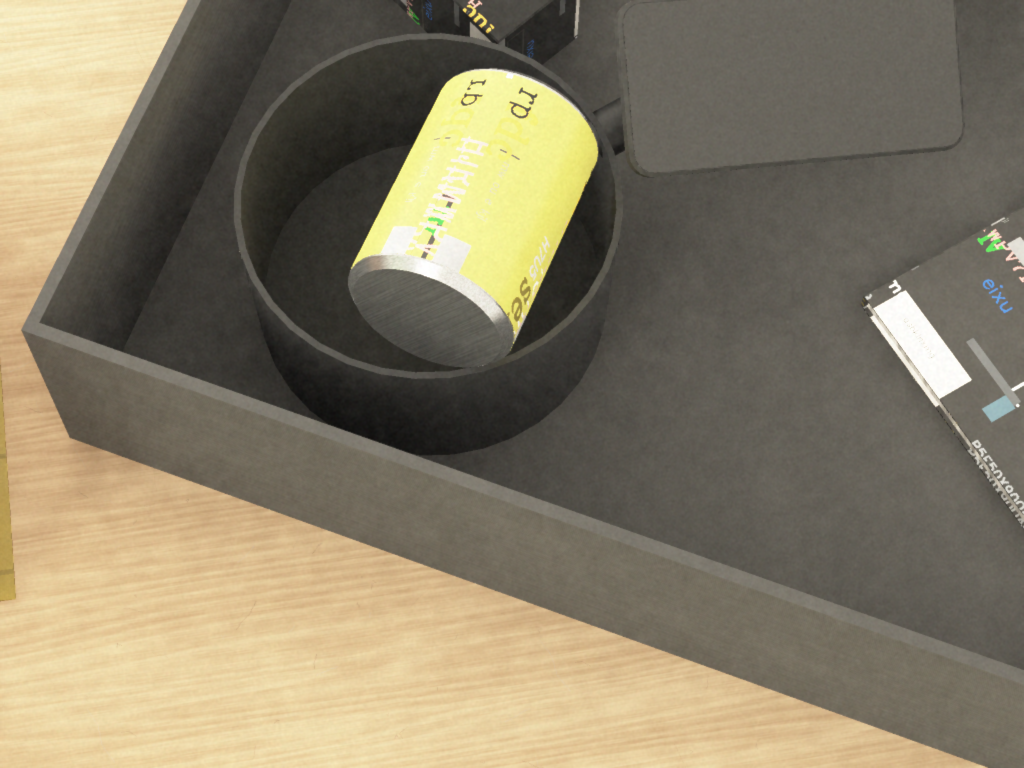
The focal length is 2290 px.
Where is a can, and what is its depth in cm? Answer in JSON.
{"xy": [474, 218], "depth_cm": 93.0}
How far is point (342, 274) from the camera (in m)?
1.087
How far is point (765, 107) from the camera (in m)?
1.000
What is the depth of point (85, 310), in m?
1.003
